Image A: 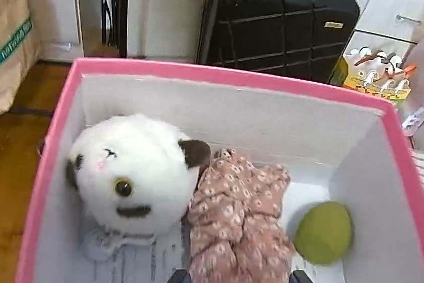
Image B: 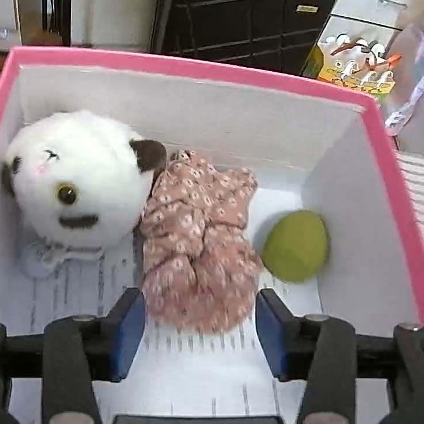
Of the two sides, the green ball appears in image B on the right.
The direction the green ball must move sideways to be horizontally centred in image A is left.
